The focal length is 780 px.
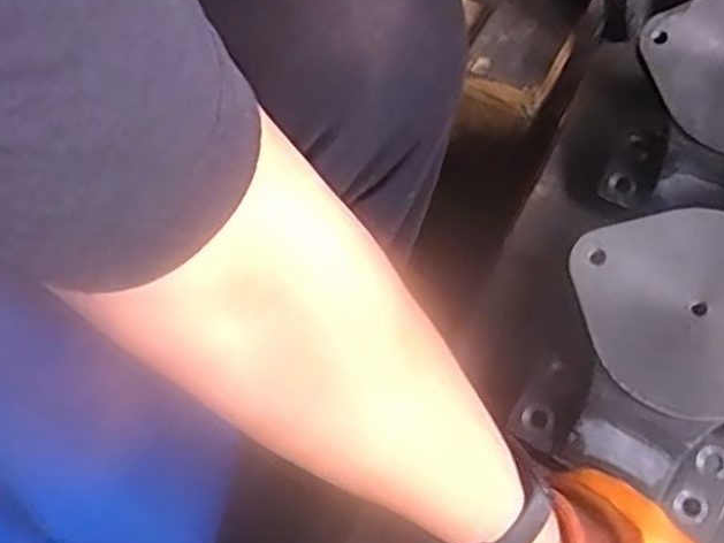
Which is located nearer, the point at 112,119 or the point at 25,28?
the point at 25,28

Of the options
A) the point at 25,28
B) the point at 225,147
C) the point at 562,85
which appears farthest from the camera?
the point at 562,85

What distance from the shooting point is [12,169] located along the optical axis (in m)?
0.182

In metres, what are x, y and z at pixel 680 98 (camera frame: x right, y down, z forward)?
(0.240, -0.130, 0.572)

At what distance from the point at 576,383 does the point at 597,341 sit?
0.039 metres

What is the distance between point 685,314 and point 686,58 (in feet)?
0.679

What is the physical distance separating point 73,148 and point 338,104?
0.098 meters

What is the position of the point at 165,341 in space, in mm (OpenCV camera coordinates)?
(-63, 22, 253)

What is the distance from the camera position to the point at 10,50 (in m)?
0.165

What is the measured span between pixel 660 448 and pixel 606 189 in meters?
0.215

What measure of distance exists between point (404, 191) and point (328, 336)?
9.6 centimetres

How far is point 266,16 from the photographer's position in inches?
9.58

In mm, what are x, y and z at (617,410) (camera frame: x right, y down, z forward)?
(165, 89, 494)

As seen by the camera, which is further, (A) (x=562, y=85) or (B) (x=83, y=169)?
(A) (x=562, y=85)

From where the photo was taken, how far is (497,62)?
67.7cm

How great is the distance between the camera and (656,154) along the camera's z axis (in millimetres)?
597

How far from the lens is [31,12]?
0.537ft

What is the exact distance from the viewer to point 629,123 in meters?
0.616

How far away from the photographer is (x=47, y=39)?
16.8 centimetres

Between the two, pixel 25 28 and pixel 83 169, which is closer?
pixel 25 28

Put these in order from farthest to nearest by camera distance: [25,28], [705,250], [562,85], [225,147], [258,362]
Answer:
[562,85], [705,250], [258,362], [225,147], [25,28]

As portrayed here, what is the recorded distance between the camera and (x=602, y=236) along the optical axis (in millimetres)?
509

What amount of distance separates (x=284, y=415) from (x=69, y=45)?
0.496ft
